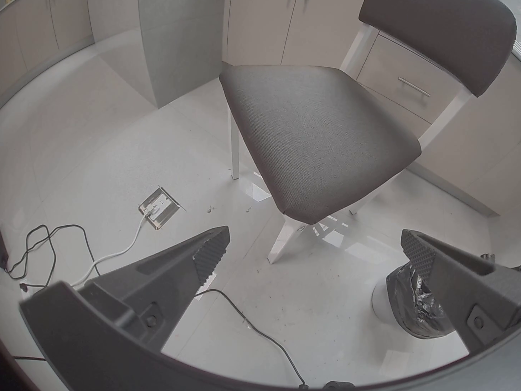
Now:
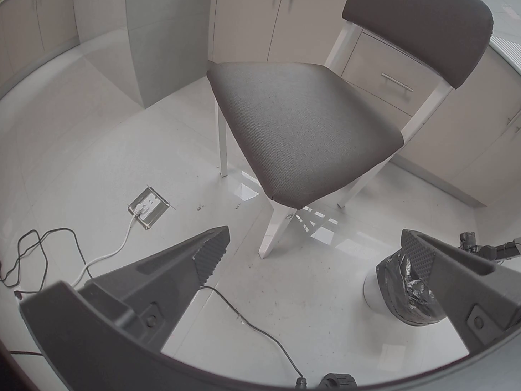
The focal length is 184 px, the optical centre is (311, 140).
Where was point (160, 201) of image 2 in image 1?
[170, 201]
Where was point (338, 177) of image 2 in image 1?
[353, 190]
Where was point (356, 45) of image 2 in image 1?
[373, 48]
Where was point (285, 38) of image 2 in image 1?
[300, 40]
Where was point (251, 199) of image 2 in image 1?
[263, 201]
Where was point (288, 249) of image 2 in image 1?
[298, 255]
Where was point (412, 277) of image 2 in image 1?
[423, 290]
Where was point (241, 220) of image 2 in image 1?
[251, 224]
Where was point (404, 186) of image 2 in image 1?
[418, 193]
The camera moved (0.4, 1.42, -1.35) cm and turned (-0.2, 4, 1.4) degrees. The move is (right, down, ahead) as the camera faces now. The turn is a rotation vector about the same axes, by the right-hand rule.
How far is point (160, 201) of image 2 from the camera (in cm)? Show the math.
Match in image 1: (170, 201)
Lens distortion: too large to triangulate
Estimated depth ≈ 51.2 cm
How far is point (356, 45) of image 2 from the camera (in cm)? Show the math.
Match in image 1: (373, 48)
Lens distortion: too large to triangulate
Estimated depth ≈ 70.3 cm
